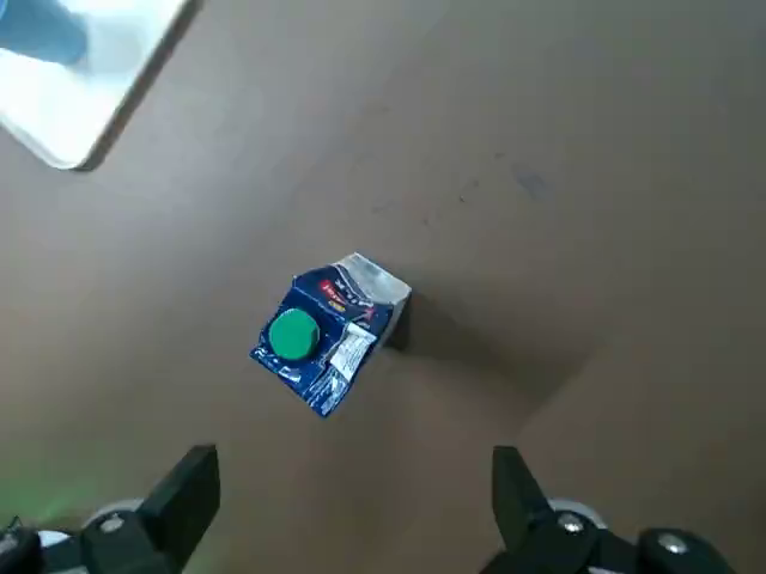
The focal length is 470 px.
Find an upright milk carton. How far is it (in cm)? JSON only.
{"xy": [321, 339], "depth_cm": 31.2}
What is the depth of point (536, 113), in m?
0.449
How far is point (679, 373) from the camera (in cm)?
45.7
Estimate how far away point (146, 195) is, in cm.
51.6
